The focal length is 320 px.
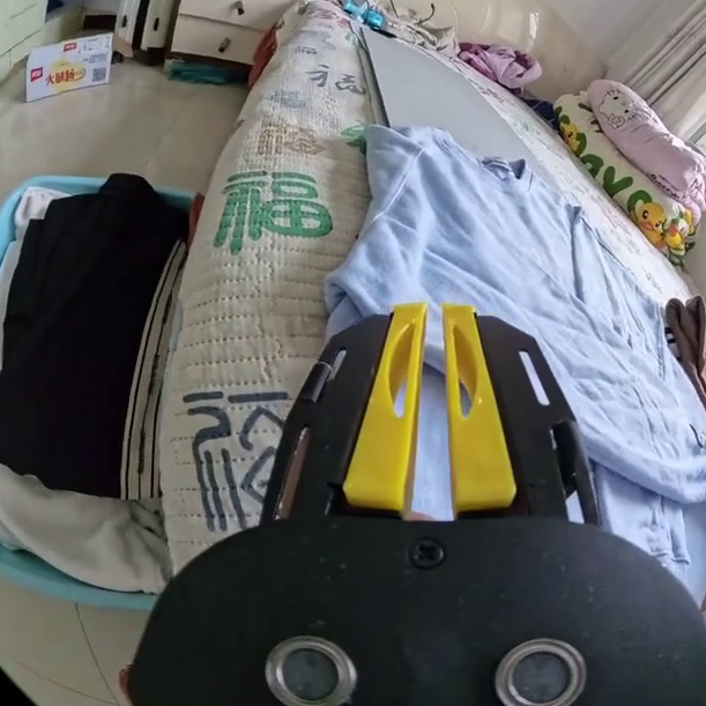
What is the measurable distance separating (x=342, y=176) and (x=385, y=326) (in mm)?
229

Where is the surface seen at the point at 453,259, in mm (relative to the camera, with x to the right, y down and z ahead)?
(78, -73, 238)

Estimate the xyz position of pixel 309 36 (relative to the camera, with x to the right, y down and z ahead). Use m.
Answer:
(-0.150, -0.673, 0.501)

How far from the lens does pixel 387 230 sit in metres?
0.208

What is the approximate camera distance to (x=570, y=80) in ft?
4.048

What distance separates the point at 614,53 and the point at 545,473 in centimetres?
268.4

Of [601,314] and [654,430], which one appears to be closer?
[654,430]

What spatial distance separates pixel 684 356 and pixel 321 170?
24.77 inches

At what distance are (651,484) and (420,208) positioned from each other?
0.977 feet

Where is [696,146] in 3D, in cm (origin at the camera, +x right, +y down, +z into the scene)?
(184.4, -109.7, 83.0)

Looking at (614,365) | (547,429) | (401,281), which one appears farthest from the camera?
(614,365)

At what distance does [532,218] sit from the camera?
35.2cm

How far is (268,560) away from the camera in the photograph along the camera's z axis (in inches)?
2.13

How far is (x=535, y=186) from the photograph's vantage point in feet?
1.400

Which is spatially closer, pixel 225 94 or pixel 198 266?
pixel 198 266

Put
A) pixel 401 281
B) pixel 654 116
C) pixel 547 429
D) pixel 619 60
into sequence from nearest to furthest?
1. pixel 547 429
2. pixel 401 281
3. pixel 654 116
4. pixel 619 60

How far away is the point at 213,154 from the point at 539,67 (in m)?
1.640

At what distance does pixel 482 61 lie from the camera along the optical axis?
1.069 meters

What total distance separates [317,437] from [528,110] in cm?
169.1

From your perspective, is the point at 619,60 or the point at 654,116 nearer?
the point at 654,116

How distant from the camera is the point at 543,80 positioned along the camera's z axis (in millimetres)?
1255

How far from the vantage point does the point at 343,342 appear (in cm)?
10.4

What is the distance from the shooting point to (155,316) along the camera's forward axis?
1.177ft
